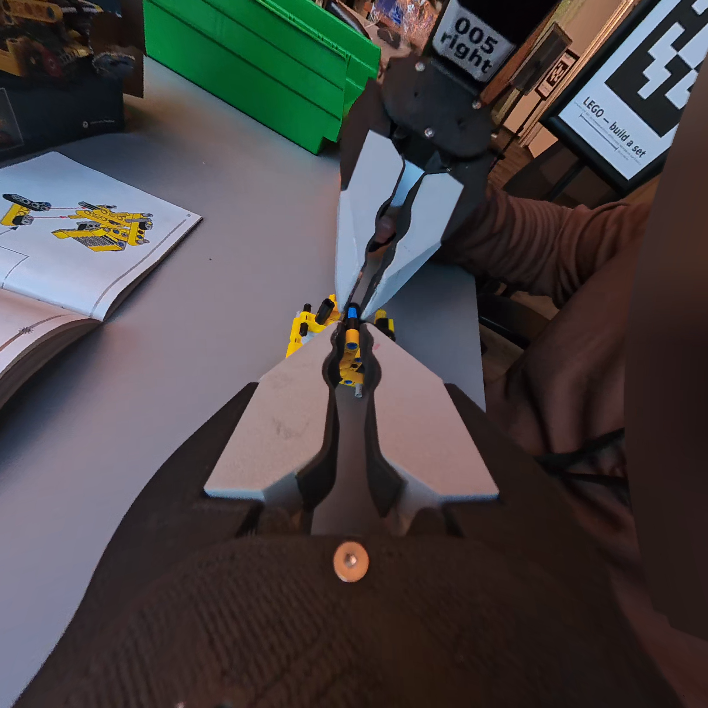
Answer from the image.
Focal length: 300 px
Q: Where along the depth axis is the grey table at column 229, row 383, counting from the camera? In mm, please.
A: 170 millimetres, roughly.
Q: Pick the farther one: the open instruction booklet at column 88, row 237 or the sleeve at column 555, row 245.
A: The sleeve is deeper.
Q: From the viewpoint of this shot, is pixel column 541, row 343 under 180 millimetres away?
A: no
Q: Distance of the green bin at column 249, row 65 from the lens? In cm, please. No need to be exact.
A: The depth is 33 centimetres.
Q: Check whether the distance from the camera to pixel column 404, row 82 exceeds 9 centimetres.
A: yes
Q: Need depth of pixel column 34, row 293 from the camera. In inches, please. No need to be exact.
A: I'd estimate 6 inches.
